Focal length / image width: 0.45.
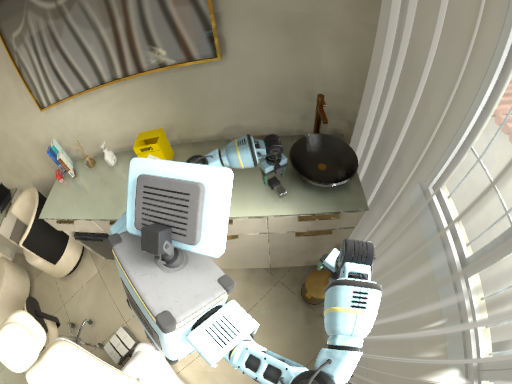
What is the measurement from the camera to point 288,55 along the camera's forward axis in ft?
3.02

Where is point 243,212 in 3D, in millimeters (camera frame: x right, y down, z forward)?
(-57, 93, 1046)

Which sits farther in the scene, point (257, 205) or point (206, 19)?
point (257, 205)

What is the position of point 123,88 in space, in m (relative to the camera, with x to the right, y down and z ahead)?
(-0.707, -0.552, 1.010)

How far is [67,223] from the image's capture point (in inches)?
44.60

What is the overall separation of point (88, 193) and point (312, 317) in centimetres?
178.8

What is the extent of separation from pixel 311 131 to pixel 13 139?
2390mm

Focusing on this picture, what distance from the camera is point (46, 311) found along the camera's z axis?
1.54m

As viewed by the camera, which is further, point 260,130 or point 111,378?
point 260,130

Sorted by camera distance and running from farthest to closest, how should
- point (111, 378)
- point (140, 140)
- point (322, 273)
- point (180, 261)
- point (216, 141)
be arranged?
point (322, 273) > point (216, 141) > point (140, 140) > point (111, 378) > point (180, 261)

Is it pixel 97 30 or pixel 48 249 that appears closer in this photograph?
pixel 97 30

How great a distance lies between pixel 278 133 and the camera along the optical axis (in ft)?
4.32

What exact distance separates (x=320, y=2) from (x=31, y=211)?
116.73 inches

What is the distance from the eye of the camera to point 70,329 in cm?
135.9

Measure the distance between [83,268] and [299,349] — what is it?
7.193 ft

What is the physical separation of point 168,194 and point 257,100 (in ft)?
2.60

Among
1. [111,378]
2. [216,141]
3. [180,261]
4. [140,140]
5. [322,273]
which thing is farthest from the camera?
[322,273]

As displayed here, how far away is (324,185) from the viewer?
100.0 cm

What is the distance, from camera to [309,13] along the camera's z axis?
74.7cm

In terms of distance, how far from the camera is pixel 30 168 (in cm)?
145.8

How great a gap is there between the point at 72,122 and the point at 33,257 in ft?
4.79

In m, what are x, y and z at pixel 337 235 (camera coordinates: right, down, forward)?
(0.465, 0.248, 1.250)

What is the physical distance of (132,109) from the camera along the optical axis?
112.8cm
